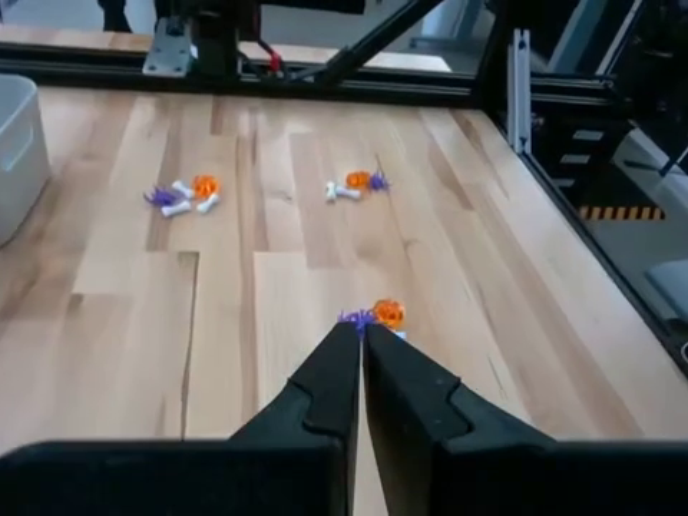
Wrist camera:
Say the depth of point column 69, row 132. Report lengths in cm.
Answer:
46.3cm
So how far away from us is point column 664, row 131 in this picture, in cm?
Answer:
248.2cm
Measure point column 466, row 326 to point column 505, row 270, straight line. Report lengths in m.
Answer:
0.083m
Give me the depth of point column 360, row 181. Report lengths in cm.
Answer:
46.9cm
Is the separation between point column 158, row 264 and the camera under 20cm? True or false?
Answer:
false
